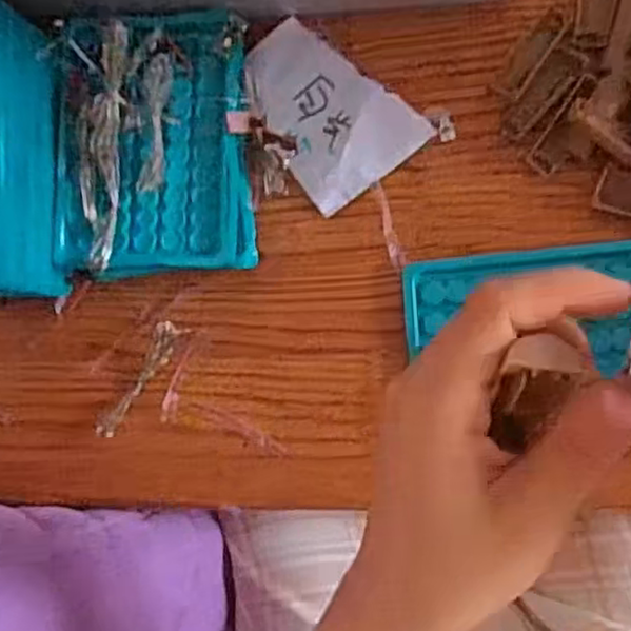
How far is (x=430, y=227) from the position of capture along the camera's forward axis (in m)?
0.385

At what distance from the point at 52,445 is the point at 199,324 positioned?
106 millimetres

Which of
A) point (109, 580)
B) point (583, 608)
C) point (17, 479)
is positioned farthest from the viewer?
point (17, 479)

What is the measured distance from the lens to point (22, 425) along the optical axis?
0.412 m

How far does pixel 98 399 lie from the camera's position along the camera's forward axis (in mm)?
406

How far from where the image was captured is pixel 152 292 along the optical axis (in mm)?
408

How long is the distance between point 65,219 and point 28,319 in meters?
0.060

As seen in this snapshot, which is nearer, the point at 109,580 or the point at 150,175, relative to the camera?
the point at 109,580

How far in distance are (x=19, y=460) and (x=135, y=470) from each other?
65mm

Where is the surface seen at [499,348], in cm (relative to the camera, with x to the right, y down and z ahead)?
(4.9, 0.9, 18.9)

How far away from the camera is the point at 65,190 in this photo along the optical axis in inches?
15.71

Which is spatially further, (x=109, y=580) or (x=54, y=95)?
(x=54, y=95)

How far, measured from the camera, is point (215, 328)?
1.331ft

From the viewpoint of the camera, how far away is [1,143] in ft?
1.170

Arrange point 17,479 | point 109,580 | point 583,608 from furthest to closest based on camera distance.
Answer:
1. point 17,479
2. point 583,608
3. point 109,580

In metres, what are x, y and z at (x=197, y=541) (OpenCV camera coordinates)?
(-0.069, 0.133, 0.421)

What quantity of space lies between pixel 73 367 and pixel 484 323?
0.928ft

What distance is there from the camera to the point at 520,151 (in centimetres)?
37.5

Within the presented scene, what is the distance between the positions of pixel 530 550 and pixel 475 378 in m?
0.051

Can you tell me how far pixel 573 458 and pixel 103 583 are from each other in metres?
0.237

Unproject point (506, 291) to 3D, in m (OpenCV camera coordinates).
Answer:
(0.050, -0.006, 0.190)

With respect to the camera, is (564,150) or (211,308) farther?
(211,308)

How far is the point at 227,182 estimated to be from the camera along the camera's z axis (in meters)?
0.389
